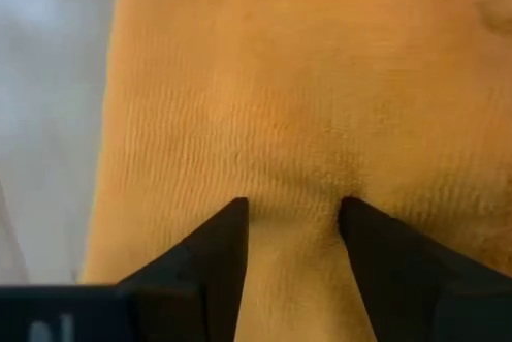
the orange towel at x=391, y=87 forward separation from the jaw tips along the gripper's pointing direction - 0.6 cm.
sideways and up-down end effector shift to the orange towel at x=391, y=87 - Right: 2.5 cm, up: 4.0 cm.
